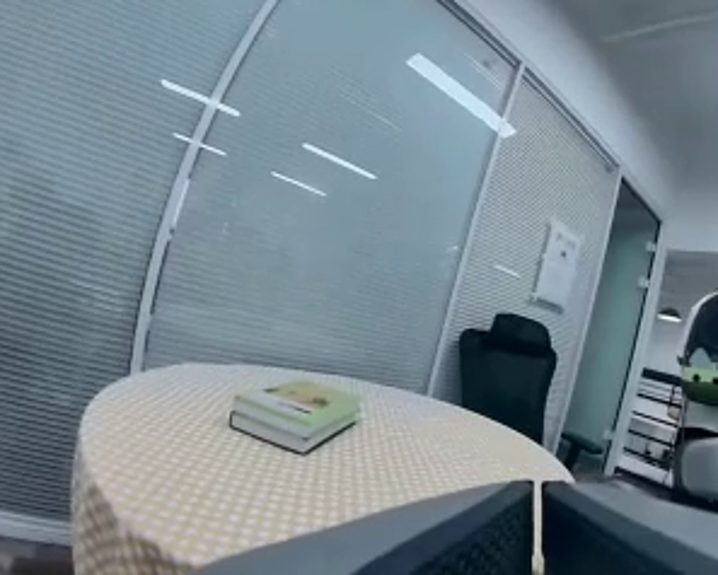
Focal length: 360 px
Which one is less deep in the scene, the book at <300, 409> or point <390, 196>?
the book at <300, 409>
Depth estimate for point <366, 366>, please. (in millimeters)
~1461 mm
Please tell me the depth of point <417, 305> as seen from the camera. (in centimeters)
~152.8 cm
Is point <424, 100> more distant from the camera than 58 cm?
yes
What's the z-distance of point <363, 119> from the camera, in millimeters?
~1366 mm
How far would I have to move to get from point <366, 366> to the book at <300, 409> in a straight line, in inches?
~31.1 in
